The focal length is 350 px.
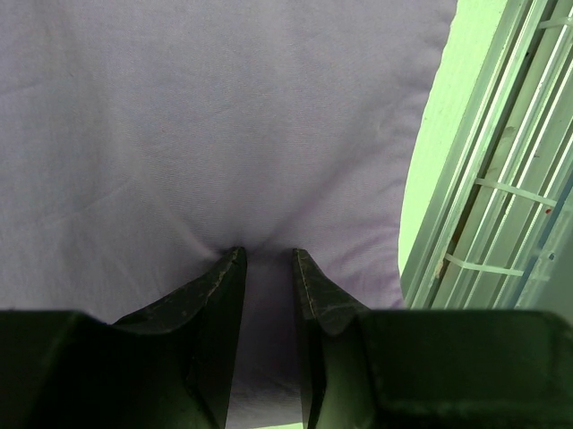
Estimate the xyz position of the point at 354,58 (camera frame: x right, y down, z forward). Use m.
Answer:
(0.030, -0.063, 0.139)

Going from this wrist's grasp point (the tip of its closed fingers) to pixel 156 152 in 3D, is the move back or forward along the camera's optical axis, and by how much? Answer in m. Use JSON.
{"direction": "back", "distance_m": 0.024}

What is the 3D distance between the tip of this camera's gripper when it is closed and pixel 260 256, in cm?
0.4

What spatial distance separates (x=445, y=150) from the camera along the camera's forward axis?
0.607 ft

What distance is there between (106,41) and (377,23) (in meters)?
0.100

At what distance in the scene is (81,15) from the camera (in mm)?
106

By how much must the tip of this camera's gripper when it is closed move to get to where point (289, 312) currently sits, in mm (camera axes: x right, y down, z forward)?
(10, 27, 14)

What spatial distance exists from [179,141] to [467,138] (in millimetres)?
157

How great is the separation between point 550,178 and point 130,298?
10.08 inches

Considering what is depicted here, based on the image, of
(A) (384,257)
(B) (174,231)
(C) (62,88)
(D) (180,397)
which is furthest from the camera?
(A) (384,257)

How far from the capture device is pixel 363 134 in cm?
15.0

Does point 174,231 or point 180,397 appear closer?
point 180,397

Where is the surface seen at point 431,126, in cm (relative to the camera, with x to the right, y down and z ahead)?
(7.7, -4.6, 17.7)

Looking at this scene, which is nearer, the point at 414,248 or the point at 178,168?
the point at 178,168

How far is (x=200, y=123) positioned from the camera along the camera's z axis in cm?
12.7

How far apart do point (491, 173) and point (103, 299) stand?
218 mm

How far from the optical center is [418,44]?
14.8 cm

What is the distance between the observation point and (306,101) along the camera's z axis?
0.137m

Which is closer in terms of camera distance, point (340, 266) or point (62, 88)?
point (62, 88)

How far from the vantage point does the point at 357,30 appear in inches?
5.35

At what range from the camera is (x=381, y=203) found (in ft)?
0.533

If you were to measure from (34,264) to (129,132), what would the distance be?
0.195 feet

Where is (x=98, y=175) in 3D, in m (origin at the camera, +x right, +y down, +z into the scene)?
(-0.063, -0.015, 0.122)

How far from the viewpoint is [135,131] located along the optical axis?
12.2 centimetres

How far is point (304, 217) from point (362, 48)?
72mm

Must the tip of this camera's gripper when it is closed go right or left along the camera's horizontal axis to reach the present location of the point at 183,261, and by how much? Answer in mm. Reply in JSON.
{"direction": "left", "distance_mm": 34}

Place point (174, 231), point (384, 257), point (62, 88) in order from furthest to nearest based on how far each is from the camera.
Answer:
point (384, 257), point (174, 231), point (62, 88)
